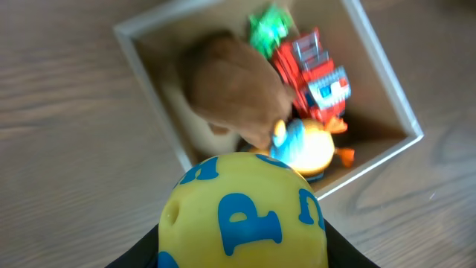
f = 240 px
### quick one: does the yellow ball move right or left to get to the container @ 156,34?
left

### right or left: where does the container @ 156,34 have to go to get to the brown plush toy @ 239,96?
right

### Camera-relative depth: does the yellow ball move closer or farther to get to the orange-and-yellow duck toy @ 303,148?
farther

